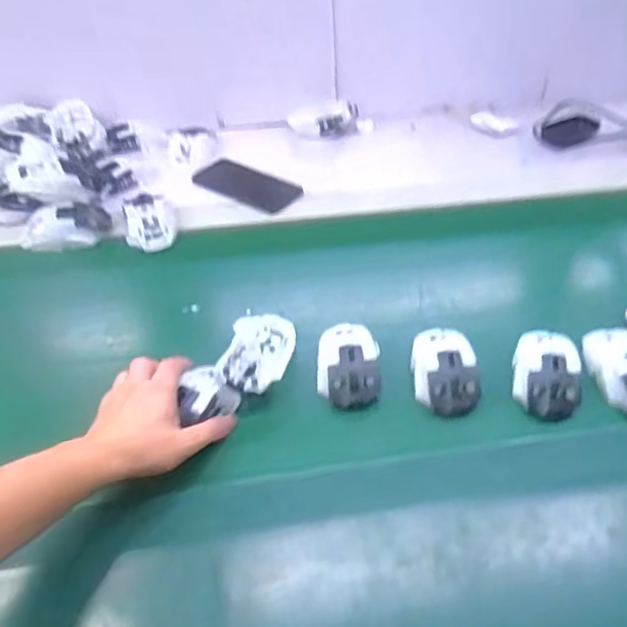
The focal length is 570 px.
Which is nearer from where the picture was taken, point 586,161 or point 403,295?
point 403,295

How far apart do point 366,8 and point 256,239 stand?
494 mm

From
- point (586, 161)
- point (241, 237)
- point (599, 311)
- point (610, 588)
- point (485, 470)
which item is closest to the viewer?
point (610, 588)

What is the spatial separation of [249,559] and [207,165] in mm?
625

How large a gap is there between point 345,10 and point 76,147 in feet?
1.620

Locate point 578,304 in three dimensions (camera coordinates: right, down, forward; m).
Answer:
(0.346, -0.011, 0.712)

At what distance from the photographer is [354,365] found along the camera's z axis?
1.939 ft

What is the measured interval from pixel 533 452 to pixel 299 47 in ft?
2.681

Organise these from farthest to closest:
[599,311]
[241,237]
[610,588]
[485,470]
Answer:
[241,237], [599,311], [485,470], [610,588]

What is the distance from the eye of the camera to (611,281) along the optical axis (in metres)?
0.730

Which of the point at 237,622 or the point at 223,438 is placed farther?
the point at 223,438

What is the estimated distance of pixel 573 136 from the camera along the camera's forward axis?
92.2 cm

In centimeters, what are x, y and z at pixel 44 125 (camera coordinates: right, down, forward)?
(-41.1, -28.7, 94.6)

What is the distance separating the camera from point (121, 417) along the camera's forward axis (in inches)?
20.11

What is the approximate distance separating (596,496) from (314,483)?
0.274 m

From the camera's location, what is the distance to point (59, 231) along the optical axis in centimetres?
78.9

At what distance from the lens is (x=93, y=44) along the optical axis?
40.77 inches

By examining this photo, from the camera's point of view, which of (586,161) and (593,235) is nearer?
(593,235)

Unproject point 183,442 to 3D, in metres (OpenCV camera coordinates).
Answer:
(-0.115, 0.118, 0.520)

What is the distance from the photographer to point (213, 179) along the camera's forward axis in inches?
34.83

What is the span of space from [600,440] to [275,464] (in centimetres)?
33.3

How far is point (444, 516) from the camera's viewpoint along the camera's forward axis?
1.685 ft

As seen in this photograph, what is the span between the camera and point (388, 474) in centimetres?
54.5
